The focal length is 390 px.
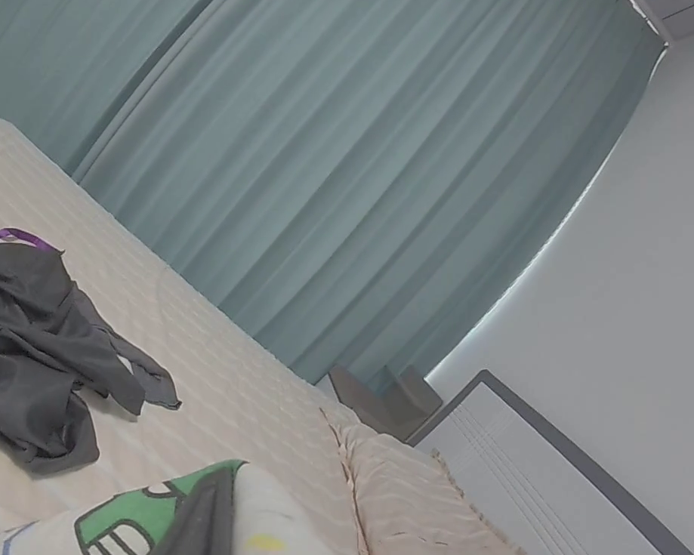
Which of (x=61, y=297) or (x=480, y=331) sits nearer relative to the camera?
(x=61, y=297)

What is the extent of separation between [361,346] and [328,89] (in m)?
1.10

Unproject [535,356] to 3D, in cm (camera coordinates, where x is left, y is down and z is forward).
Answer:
(-66.8, 26.9, 135.0)

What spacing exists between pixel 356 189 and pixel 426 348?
775mm

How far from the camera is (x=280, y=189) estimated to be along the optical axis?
152.2 centimetres

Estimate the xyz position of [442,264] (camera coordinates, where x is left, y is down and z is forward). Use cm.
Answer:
(-41.2, -5.4, 172.5)

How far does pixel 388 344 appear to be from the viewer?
5.828ft

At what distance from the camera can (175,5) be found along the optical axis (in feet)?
4.30

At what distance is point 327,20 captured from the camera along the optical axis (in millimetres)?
1441

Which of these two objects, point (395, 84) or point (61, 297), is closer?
point (61, 297)

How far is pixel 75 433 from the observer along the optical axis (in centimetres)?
34.2

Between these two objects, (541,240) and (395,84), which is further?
(541,240)

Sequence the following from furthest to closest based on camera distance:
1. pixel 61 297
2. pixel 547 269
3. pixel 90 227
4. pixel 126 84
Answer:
pixel 547 269
pixel 126 84
pixel 90 227
pixel 61 297

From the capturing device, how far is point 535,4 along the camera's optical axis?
1.59 metres

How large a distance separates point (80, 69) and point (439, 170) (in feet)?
5.23

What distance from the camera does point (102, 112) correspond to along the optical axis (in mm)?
1322

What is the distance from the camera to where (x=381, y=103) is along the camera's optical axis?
153.6 cm

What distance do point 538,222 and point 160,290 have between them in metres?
1.62

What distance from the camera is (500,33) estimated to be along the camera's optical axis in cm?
157.8

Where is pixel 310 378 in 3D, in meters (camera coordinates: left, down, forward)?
(0.153, 0.459, 1.752)

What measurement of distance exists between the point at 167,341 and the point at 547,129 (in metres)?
1.79

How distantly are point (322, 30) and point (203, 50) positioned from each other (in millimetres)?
492

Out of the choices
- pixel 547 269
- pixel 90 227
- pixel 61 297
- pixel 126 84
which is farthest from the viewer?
pixel 547 269
